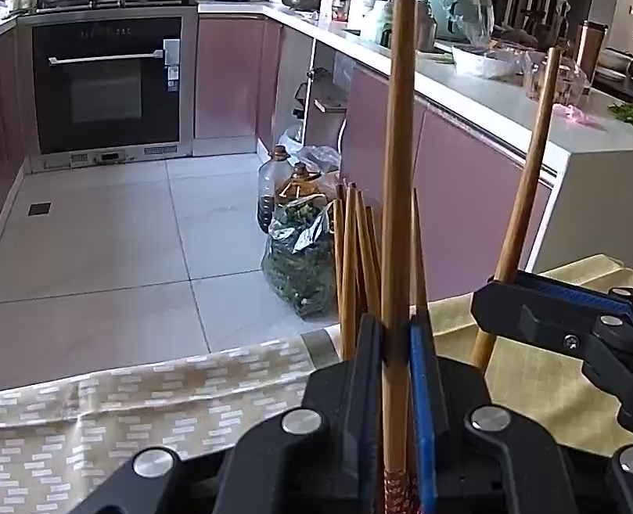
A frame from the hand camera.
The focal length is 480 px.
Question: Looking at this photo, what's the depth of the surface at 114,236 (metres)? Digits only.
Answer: 1.811

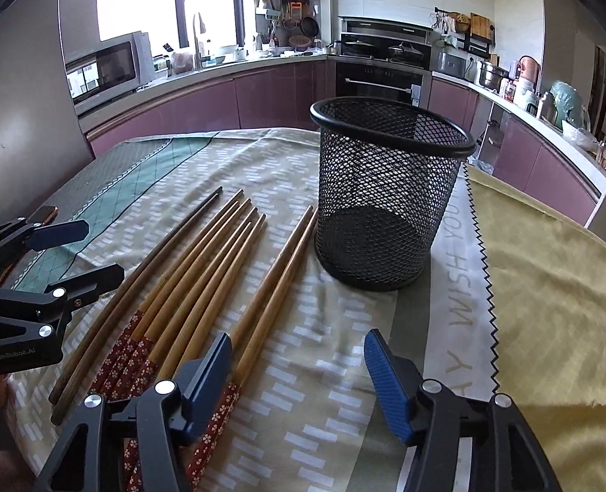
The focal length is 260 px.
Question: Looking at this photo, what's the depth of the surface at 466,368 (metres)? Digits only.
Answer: 0.115

